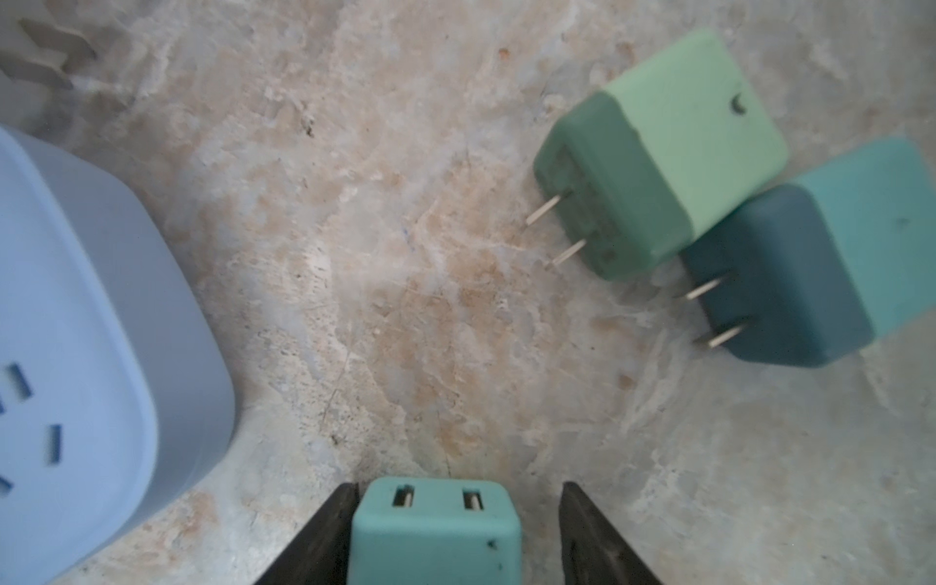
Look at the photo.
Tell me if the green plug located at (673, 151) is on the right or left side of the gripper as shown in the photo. right
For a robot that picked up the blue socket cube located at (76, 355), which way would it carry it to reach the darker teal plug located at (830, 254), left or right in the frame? right
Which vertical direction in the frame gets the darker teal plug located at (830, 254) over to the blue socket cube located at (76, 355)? down
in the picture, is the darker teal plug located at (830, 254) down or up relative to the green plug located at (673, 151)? down
